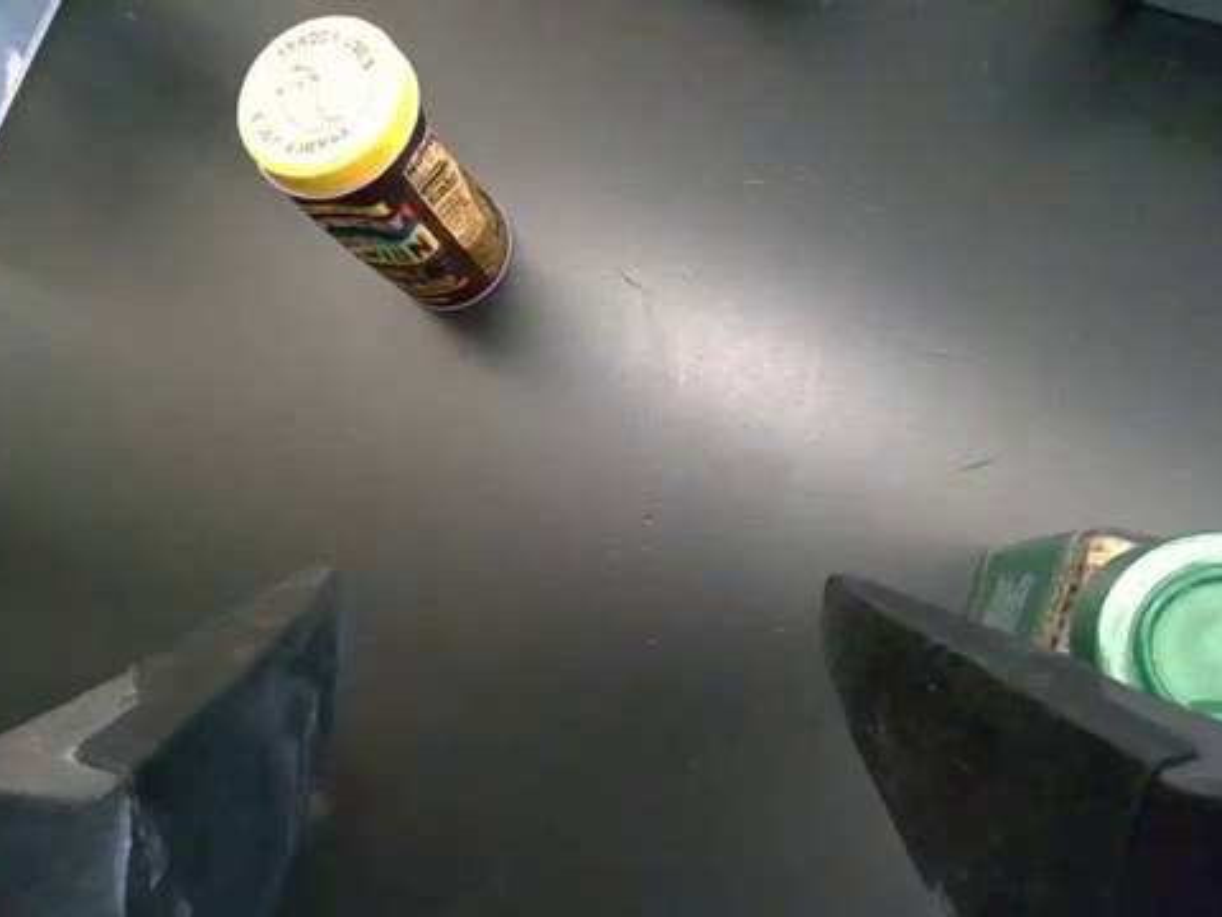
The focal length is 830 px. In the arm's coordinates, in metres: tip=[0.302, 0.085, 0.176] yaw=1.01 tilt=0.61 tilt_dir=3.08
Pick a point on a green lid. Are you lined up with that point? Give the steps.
Green lid: at (1192, 625)
Where the gripper would land if it went straight down: (713, 605)
Error right in the image ≈ 0.096 m
Error up in the image ≈ -0.004 m
Image right, in the arm's axes = (cos(yaw), sin(yaw)) = (cos(1.01), sin(1.01)) = (0.532, 0.847)
Image up, in the arm's axes = (-sin(yaw), cos(yaw)) = (-0.847, 0.532)
Move = error right × image right + error up × image up = 0.096 × (0.532, 0.847) + (-0.004) × (-0.847, 0.532) = (0.054, 0.079) m
Target = tip + move = (0.302, 0.085) + (0.054, 0.079) = (0.356, 0.164) m
Length of the move = √(0.054² + 0.079²) = 0.096 m
Lined up (within 0.02 m)? 0.096 ≥ 0.02, so no
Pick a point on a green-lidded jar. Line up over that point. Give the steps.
Green-lidded jar: at (1034, 571)
Where the gripper would land if it went straight down: (713, 605)
Error right in the image ≈ 0.084 m
Error up in the image ≈ 0.008 m
Image right, in the arm's axes = (cos(yaw), sin(yaw)) = (cos(1.01), sin(1.01)) = (0.532, 0.847)
Image up, in the arm's axes = (-sin(yaw), cos(yaw)) = (-0.847, 0.532)
Move = error right × image right + error up × image up = 0.084 × (0.532, 0.847) + 0.008 × (-0.847, 0.532) = (0.038, 0.075) m
Target = tip + move = (0.302, 0.085) + (0.038, 0.075) = (0.340, 0.160) m
Length of the move = √(0.038² + 0.075²) = 0.084 m
Lined up already (within 0.02 m)? 0.084 ≥ 0.02, so no
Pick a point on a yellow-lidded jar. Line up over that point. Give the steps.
Yellow-lidded jar: at (342, 143)
Where the gripper would land if it went straight down: (713, 605)
Error right in the image ≈ -0.082 m
Error up in the image ≈ 0.121 m
Image right, in the arm's axes = (cos(yaw), sin(yaw)) = (cos(1.01), sin(1.01)) = (0.532, 0.847)
Image up, in the arm's axes = (-sin(yaw), cos(yaw)) = (-0.847, 0.532)
Move = error right × image right + error up × image up = -0.082 × (0.532, 0.847) + 0.121 × (-0.847, 0.532) = (-0.146, -0.005) m
Target = tip + move = (0.302, 0.085) + (-0.146, -0.005) = (0.156, 0.080) m
Length of the move = √((-0.146)² + (-0.005)²) = 0.146 m
Lined up already (within 0.02 m)? 0.146 ≥ 0.02, so no
